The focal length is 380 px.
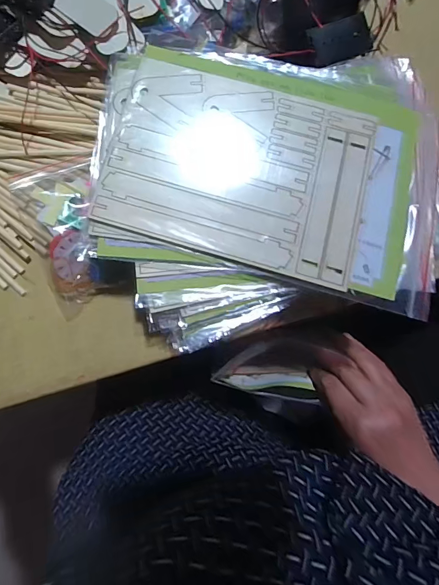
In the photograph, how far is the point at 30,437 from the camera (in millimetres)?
1033

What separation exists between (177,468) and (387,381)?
0.233 m

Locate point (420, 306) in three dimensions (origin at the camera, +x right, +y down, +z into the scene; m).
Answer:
(0.130, 0.002, 0.279)

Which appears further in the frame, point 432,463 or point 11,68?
point 432,463

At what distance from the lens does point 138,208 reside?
252 millimetres

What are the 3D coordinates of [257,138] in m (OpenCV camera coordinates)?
(0.026, -0.113, 0.259)

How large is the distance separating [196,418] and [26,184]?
1.123ft

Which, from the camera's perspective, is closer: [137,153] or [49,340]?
[137,153]

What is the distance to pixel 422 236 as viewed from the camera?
28.4 cm

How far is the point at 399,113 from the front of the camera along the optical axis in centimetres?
27.4

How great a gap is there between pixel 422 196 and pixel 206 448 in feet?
1.116

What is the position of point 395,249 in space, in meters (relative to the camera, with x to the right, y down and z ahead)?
(0.118, -0.036, 0.278)

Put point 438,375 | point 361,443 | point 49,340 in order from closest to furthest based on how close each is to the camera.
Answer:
point 49,340, point 361,443, point 438,375

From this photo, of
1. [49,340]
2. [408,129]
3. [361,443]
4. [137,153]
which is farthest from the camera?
[361,443]

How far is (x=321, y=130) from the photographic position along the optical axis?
0.866ft

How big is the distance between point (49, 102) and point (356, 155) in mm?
251

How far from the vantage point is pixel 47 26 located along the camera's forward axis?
0.253 m

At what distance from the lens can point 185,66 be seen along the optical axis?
0.253 meters

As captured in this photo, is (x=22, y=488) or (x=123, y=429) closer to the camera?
(x=123, y=429)

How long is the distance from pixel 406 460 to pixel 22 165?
0.400 meters

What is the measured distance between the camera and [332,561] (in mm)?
254

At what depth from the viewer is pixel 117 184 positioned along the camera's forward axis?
24.9cm

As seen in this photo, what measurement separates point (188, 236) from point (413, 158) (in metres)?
0.175
